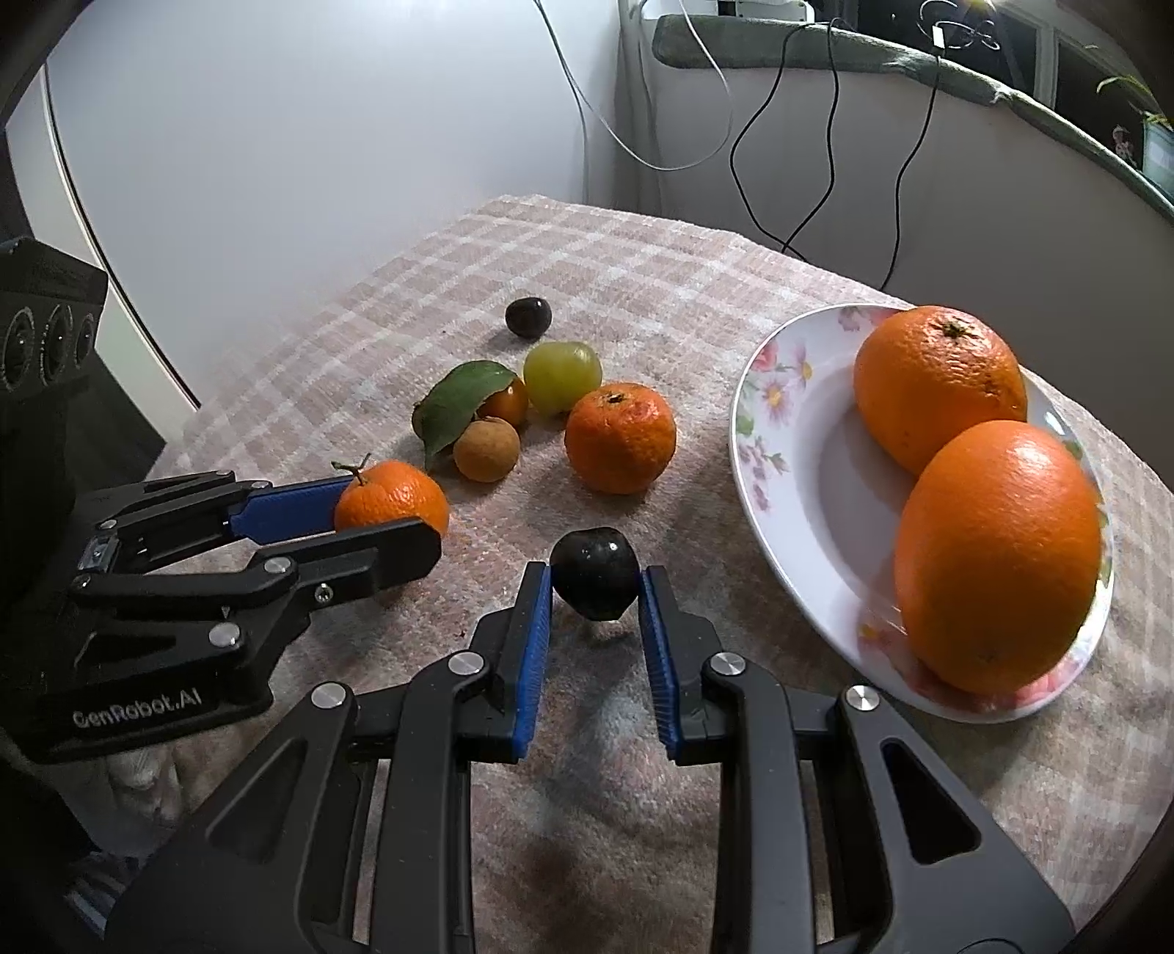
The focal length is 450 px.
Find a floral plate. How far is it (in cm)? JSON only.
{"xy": [778, 470], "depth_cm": 13.6}
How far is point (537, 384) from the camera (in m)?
0.183
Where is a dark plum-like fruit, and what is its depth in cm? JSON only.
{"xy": [595, 574], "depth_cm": 11.7}
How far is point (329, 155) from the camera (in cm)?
25.7
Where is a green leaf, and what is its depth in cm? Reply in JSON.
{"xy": [459, 401], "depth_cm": 16.8}
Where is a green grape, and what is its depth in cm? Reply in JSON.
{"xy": [562, 376], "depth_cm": 18.0}
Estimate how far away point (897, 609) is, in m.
0.108
